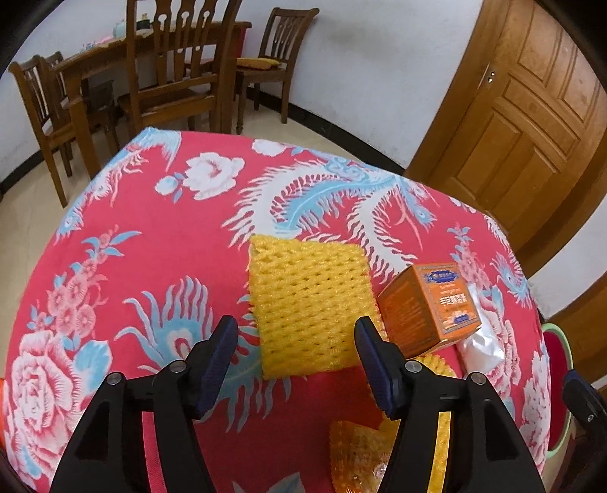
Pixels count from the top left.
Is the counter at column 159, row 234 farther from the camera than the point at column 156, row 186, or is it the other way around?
The point at column 156, row 186

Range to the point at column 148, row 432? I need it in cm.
8.0 centimeters

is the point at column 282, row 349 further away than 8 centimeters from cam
Yes

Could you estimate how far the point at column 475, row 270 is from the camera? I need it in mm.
201 millimeters

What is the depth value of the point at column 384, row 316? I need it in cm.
14.5 centimeters

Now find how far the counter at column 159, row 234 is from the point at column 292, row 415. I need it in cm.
14.8 centimeters

